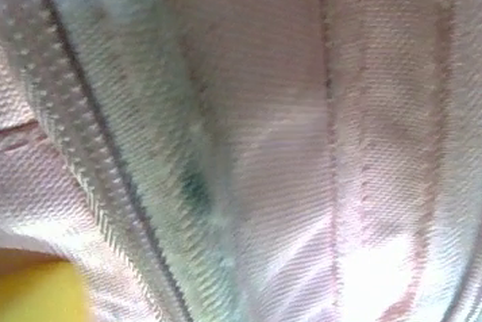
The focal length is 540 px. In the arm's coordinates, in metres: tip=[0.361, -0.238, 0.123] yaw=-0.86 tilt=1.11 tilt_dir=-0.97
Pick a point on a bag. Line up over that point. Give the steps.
Bag: pixel (346, 37)
Going straight down, the gripper lands at: (274, 273)
Offset right in the image ≈ 0.017 m
Offset up in the image ≈ 0.041 m
Image right, in the arm's axes = (cos(yaw), sin(yaw)) = (cos(-0.86), sin(-0.86)) = (0.652, -0.758)
Image up, in the arm's axes = (-sin(yaw), cos(yaw)) = (0.758, 0.652)
Move = offset right × image right + offset up × image up = 0.017 × (0.652, -0.758) + 0.041 × (0.758, 0.652) = (0.042, 0.014) m
Target = tip + move = (0.361, -0.238) + (0.042, 0.014) = (0.403, -0.224) m
Distance to move = √(0.042² + 0.014²) = 0.044 m
Lined up before the move (within 0.02 m)? 0.044 ≥ 0.02, so no
